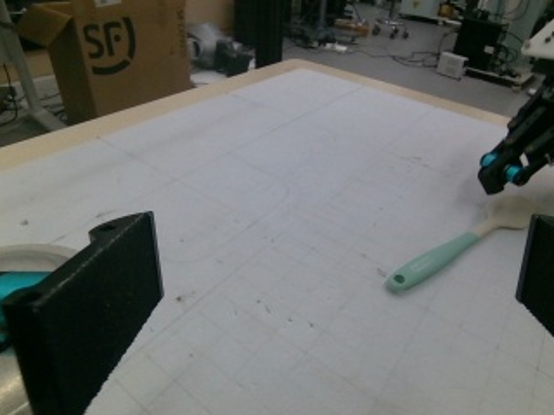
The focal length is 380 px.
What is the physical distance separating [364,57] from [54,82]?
244.4 cm

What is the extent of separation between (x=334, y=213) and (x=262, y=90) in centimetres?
32.3

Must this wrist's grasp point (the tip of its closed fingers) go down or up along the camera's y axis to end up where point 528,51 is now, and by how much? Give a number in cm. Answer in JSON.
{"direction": "up", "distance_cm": 13.8}

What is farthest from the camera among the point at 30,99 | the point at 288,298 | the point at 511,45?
the point at 511,45

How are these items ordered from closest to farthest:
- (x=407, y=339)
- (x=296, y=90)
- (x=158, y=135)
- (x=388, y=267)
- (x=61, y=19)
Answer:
(x=407, y=339) → (x=388, y=267) → (x=158, y=135) → (x=296, y=90) → (x=61, y=19)

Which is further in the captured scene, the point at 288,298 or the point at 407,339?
the point at 288,298

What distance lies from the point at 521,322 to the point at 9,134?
2011mm

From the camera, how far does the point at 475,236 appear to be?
320mm

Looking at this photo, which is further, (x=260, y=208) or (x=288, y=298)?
(x=260, y=208)

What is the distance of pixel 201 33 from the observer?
2.500 meters

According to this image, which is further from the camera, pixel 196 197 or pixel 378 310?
pixel 196 197

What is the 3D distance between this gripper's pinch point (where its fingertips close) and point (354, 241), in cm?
20.5

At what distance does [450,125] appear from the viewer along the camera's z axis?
20.77 inches

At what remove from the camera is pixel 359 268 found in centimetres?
28.5

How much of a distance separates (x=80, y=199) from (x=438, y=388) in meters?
0.317

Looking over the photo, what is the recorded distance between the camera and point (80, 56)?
4.845 feet

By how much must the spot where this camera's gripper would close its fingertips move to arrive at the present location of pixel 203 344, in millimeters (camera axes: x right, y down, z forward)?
(-61, 75, 116)

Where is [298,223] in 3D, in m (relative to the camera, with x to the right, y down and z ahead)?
(0.019, 0.014, 0.326)

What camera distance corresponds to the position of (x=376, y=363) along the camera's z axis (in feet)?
0.726

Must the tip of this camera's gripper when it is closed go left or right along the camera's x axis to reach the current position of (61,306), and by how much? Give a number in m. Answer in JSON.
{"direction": "left", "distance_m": 0.049}

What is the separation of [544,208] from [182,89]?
71.45 inches

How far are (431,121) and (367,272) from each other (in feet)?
1.133

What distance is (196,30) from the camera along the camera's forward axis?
2496 millimetres

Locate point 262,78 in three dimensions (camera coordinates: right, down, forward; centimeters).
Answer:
(-2.5, -22.2, 64.8)

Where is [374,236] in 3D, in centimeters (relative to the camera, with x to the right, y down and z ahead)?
(8.4, 2.5, 31.8)

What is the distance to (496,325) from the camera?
247mm

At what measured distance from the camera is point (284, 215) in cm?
33.6
